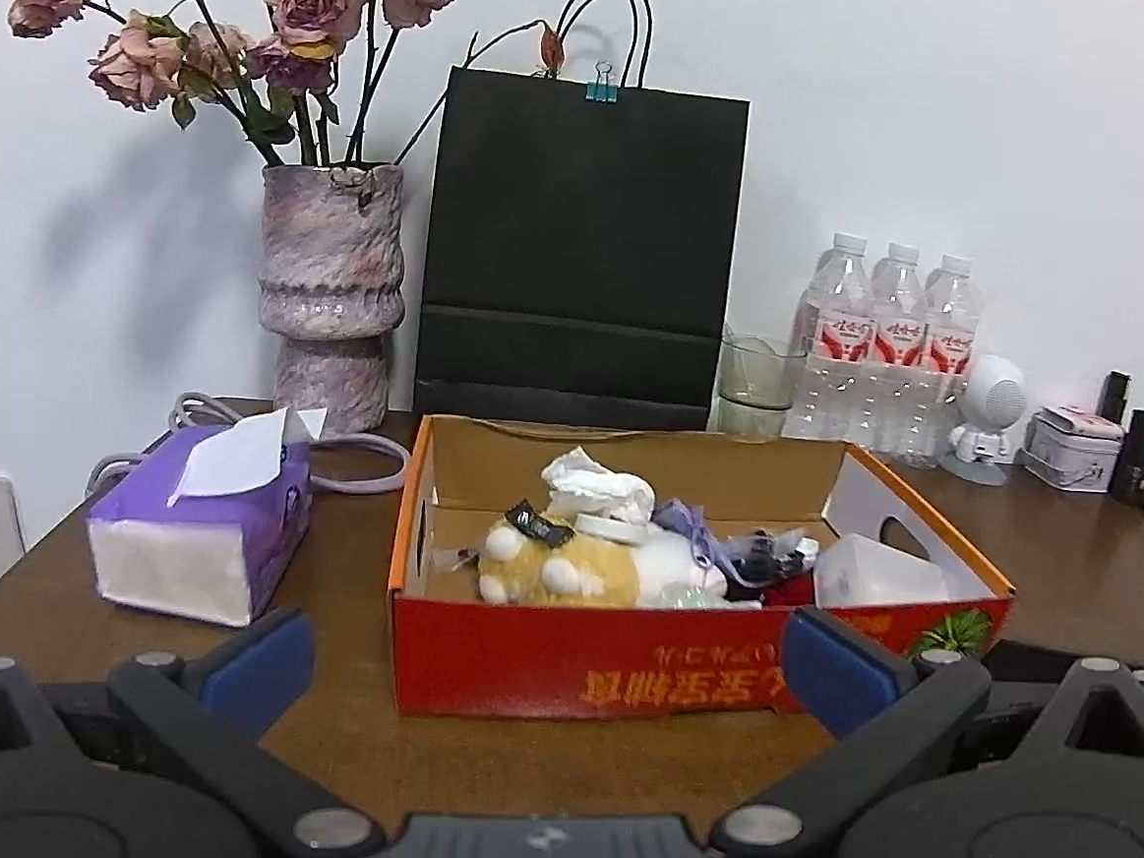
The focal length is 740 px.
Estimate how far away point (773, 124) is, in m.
0.64
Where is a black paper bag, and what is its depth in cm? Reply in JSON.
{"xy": [583, 222], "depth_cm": 57.5}
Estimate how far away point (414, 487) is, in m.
0.39
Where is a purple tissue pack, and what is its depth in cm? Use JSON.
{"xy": [211, 560], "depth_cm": 35.0}
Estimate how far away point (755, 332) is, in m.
0.71
